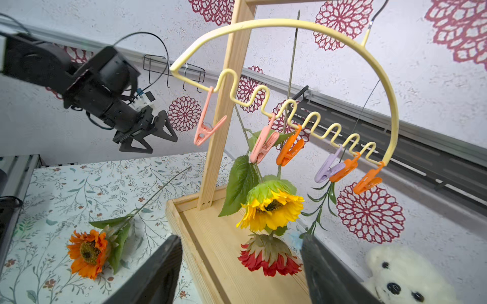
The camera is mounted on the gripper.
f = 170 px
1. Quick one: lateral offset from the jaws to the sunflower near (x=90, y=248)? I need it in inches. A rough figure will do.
12 inches to the left, more or less.
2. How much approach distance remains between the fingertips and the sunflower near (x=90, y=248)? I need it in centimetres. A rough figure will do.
16 centimetres forward.
